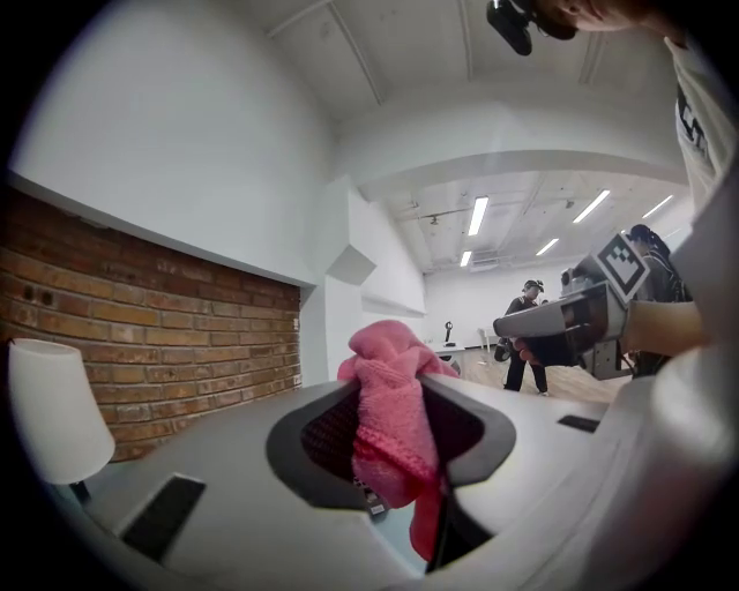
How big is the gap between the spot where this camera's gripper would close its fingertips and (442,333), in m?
5.396

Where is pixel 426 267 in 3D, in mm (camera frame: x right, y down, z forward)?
(1548, -764, 5376)

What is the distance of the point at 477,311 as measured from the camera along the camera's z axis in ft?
15.862

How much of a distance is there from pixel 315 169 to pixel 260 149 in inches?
17.80

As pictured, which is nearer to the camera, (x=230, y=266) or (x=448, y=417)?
(x=448, y=417)

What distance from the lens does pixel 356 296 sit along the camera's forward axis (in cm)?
119.2

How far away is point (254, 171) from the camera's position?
0.555m

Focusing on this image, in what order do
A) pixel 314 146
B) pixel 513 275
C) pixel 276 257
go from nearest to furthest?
pixel 276 257 < pixel 314 146 < pixel 513 275

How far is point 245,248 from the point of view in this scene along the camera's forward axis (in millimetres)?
533

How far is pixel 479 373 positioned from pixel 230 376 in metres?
3.792

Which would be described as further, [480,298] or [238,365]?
[480,298]

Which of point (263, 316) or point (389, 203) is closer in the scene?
point (263, 316)

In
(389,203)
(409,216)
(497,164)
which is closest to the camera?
(497,164)

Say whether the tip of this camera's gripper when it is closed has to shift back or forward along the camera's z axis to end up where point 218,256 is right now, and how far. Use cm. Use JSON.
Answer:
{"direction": "forward", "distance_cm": 34.1}

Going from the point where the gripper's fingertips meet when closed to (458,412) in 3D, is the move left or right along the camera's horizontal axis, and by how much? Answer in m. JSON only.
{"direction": "right", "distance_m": 0.027}

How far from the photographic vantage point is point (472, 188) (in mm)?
2374

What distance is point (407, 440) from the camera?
0.238ft

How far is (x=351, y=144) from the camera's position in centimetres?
116.8

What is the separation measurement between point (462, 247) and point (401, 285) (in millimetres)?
2960

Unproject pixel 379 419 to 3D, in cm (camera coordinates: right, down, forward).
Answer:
(0.1, 6.9, 8.1)

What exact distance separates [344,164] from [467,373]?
3.852 meters

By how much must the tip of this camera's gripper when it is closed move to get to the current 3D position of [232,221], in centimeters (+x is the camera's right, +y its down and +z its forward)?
(-51.7, -30.1, 37.3)

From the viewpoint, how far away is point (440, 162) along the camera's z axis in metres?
0.887

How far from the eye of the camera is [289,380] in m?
0.772

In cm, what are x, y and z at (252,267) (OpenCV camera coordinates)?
(-47.6, -9.2, 57.6)

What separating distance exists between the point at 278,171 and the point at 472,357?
202.12 inches

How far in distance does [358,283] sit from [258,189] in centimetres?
82.0
